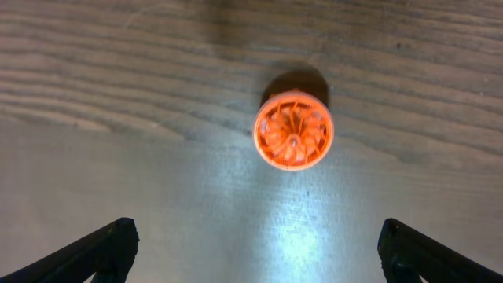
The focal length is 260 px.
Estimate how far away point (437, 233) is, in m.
0.21
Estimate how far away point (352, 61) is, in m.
0.17
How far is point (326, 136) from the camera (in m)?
0.16
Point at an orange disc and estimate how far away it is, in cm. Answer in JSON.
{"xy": [294, 124], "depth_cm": 16.0}
